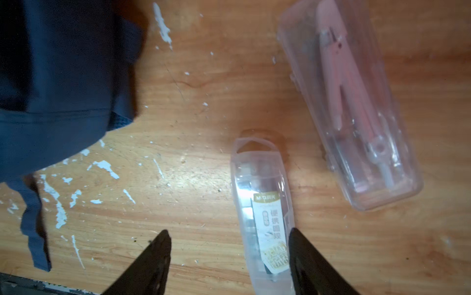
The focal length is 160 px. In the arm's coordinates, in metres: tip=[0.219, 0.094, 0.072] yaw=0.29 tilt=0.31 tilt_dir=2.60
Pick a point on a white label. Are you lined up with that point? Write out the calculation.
White label: pixel (265, 212)
Going straight down, the gripper lands at: (239, 196)
Error right in the image: about 0.022 m
Error up in the image: about -0.011 m
Image right, in the arm's axes = (cos(yaw), sin(yaw)) = (cos(0.29), sin(0.29)) = (0.958, 0.286)
Image up, in the arm's axes = (-sin(yaw), cos(yaw)) = (-0.286, 0.958)
Move = error right * image right + error up * image up = 0.022 * (0.958, 0.286) + (-0.011) * (-0.286, 0.958) = (0.024, -0.004) m
New position = tip + move = (0.219, 0.094) + (0.024, -0.004) = (0.243, 0.090) m
Distance to move = sqrt(0.024^2 + (-0.004)^2) = 0.024 m
Lined up (within 0.02 m)? 0.024 >= 0.02, so no
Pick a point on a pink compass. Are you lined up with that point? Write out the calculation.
Pink compass: pixel (359, 102)
Going straight down, the gripper lands at: (239, 196)
Error right in the image: about 0.079 m
Error up in the image: about 0.069 m
Image right, in the arm's axes = (cos(yaw), sin(yaw)) = (cos(0.29), sin(0.29)) = (0.958, 0.286)
Image up, in the arm's axes = (-sin(yaw), cos(yaw)) = (-0.286, 0.958)
Move = error right * image right + error up * image up = 0.079 * (0.958, 0.286) + 0.069 * (-0.286, 0.958) = (0.056, 0.089) m
New position = tip + move = (0.219, 0.094) + (0.056, 0.089) = (0.275, 0.183) m
Distance to move = sqrt(0.056^2 + 0.089^2) = 0.105 m
Lined up (within 0.02 m)? 0.105 >= 0.02, so no
